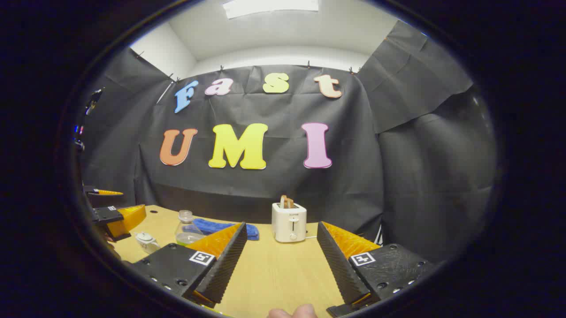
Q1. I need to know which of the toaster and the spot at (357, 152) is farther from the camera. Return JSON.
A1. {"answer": "spot at (357, 152)"}

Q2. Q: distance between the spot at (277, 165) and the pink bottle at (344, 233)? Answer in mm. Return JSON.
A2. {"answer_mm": null}

